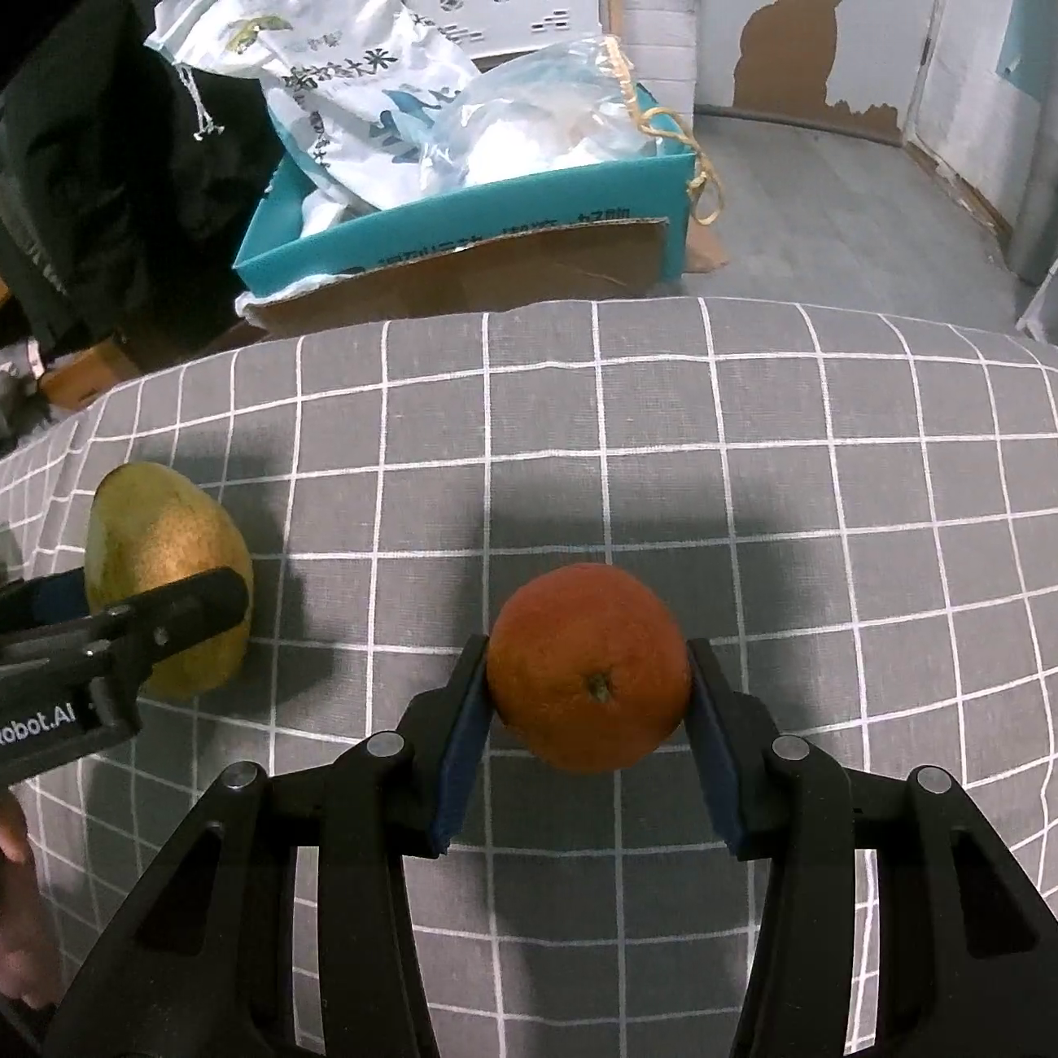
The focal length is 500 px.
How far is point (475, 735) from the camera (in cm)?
8.9
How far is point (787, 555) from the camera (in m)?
0.156
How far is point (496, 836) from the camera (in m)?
0.131
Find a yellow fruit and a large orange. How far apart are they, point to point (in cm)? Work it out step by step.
Yellow fruit: at (157, 531), depth ≈ 11.1 cm
Large orange: at (587, 666), depth ≈ 8.6 cm
Offset across the image ≈ 13.2 cm
Depth offset = 11.1 - 8.6 = 2.5 cm
Distance = √(offset across the image² + depth offset²) = √(13.2² + 2.5²) = 13.4 cm
